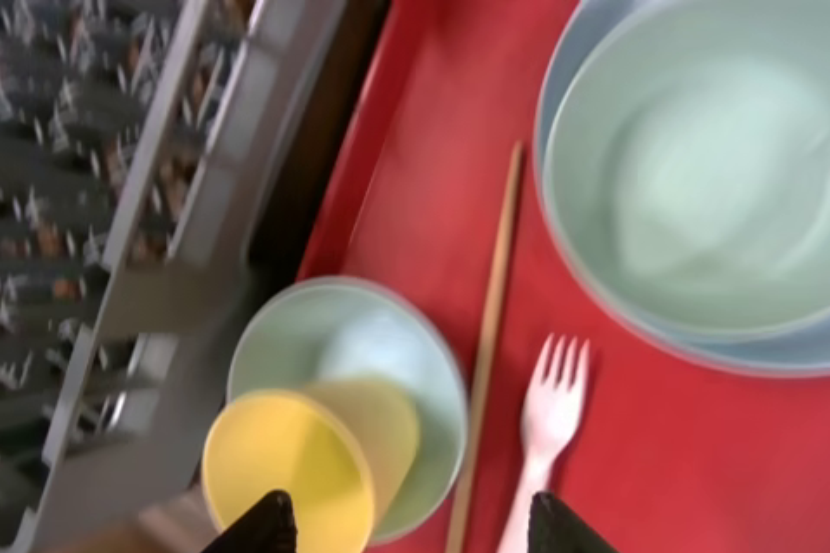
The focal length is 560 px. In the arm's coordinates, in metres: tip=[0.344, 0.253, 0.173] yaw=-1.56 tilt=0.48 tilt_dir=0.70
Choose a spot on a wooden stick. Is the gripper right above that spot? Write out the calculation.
Wooden stick: pixel (503, 252)
Where the gripper would land: (532, 363)
Gap right in the picture: about -0.014 m
Gap up in the picture: about 0.052 m
Picture right, in the arm's axes = (cos(yaw), sin(yaw)) = (cos(-1.56), sin(-1.56)) = (0.011, -1.000)
Picture up, in the arm's axes = (-sin(yaw), cos(yaw)) = (1.000, 0.011)
Move = gap right * picture right + gap up * picture up = -0.014 * (0.011, -1.000) + 0.052 * (1.000, 0.011) = (0.052, 0.015) m
New position = tip + move = (0.344, 0.253) + (0.052, 0.015) = (0.396, 0.268) m
Distance to move = sqrt(0.052^2 + 0.015^2) = 0.054 m
Lined up (within 0.02 m)? 0.054 >= 0.02, so no
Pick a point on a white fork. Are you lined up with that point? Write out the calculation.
White fork: pixel (557, 389)
Where the gripper would land: (532, 363)
Gap right in the picture: about 0.012 m
Gap up in the picture: about -0.011 m
Picture right, in the arm's axes = (cos(yaw), sin(yaw)) = (cos(-1.56), sin(-1.56)) = (0.011, -1.000)
Picture up, in the arm's axes = (-sin(yaw), cos(yaw)) = (1.000, 0.011)
Move = gap right * picture right + gap up * picture up = 0.012 * (0.011, -1.000) + (-0.011) * (1.000, 0.011) = (-0.011, -0.012) m
New position = tip + move = (0.344, 0.253) + (-0.011, -0.012) = (0.333, 0.241) m
Distance to move = sqrt((-0.011)^2 + (-0.012)^2) = 0.016 m
Lined up (within 0.02 m)? 0.016 < 0.02, so yes
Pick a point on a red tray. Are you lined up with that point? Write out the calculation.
Red tray: pixel (775, 491)
Where the gripper would land: (532, 363)
Gap right in the picture: about 0.102 m
Gap up in the picture: about -0.049 m
Picture right, in the arm's axes = (cos(yaw), sin(yaw)) = (cos(-1.56), sin(-1.56)) = (0.011, -1.000)
Picture up, in the arm's axes = (-sin(yaw), cos(yaw)) = (1.000, 0.011)
Move = gap right * picture right + gap up * picture up = 0.102 * (0.011, -1.000) + (-0.049) * (1.000, 0.011) = (-0.048, -0.103) m
New position = tip + move = (0.344, 0.253) + (-0.048, -0.103) = (0.296, 0.150) m
Distance to move = sqrt((-0.048)^2 + (-0.103)^2) = 0.114 m
Lined up (within 0.02 m)? 0.114 >= 0.02, so no
